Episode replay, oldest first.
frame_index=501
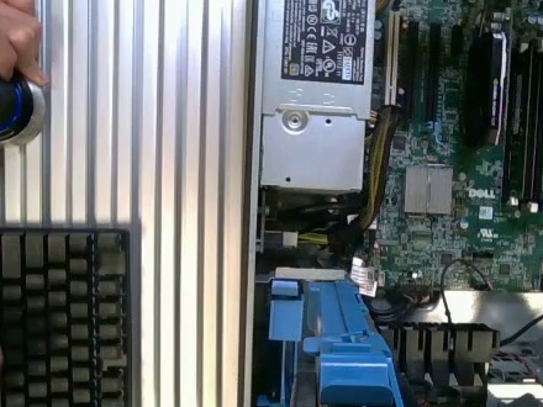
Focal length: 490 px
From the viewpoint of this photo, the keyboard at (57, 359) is 17 inches away.
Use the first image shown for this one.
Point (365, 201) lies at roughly 15 inches from the camera.
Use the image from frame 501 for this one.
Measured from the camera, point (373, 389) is 4 inches away.
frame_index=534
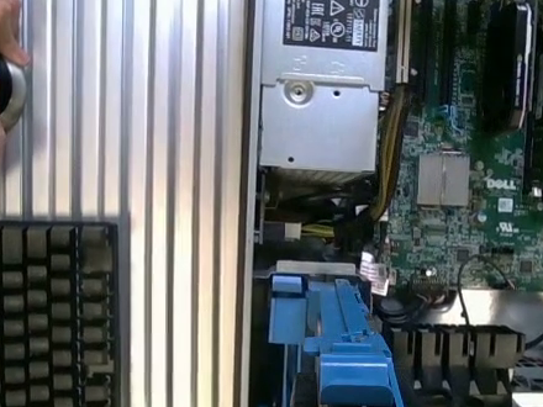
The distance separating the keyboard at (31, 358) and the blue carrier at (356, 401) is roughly 14 inches.
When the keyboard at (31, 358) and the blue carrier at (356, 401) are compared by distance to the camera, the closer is the blue carrier.
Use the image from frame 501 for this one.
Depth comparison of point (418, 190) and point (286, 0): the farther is point (418, 190).
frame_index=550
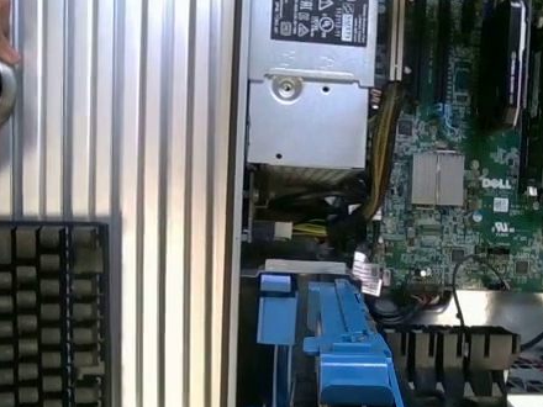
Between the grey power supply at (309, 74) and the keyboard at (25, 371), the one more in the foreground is the grey power supply.
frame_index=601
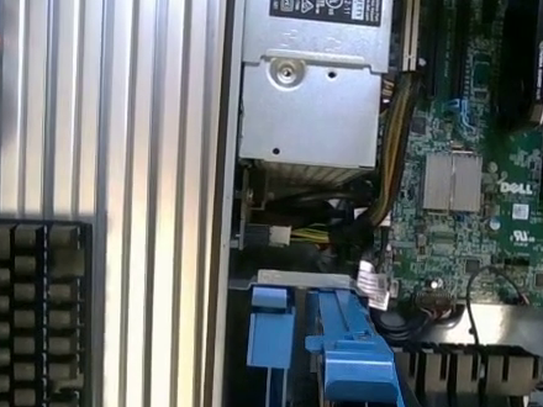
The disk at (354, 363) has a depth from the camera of 5 inches.
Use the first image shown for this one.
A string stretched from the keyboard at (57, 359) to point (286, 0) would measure 14 inches.
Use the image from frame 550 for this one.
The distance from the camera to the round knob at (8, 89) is 17 inches.
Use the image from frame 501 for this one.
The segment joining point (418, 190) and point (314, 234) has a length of 5 inches.
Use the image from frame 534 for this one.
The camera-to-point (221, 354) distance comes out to 17 inches.
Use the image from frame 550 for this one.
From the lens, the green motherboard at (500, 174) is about 16 inches away.
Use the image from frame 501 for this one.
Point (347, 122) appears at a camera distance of 12 inches.
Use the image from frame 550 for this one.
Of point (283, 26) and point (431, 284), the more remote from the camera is point (431, 284).
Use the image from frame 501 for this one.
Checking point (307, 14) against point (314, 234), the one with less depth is point (307, 14).
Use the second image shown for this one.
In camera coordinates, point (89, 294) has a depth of 16 inches.
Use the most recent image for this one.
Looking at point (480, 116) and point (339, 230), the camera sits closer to point (339, 230).
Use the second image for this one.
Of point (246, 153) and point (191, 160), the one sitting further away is point (191, 160).
